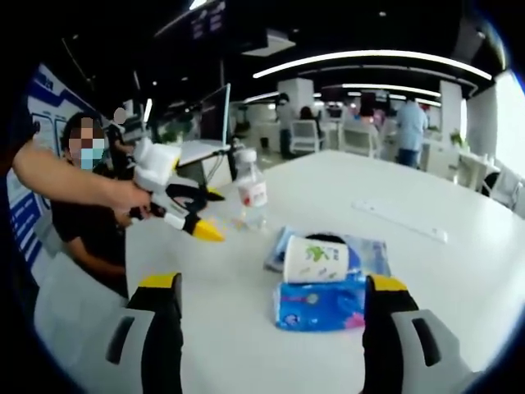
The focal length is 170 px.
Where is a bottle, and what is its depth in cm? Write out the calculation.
Pixel: (250, 180)
Edges: (239, 191), (266, 187)
Size in pixels = √((266 − 239)² + (191 − 187)²) = 27 px
Physical size ≈ 5.7 cm
Depth = focal length × physical size ÷ size in pixels = 170 × 5.7 ÷ 27 = 35.9 cm
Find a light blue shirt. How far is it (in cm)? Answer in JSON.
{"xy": [411, 131], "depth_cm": 166.4}
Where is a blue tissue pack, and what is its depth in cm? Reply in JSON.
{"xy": [308, 307], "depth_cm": 20.4}
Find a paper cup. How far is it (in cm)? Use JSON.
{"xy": [312, 262], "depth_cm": 20.2}
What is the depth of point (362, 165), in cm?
75.8
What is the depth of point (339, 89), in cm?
263.7
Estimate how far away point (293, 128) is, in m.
2.672
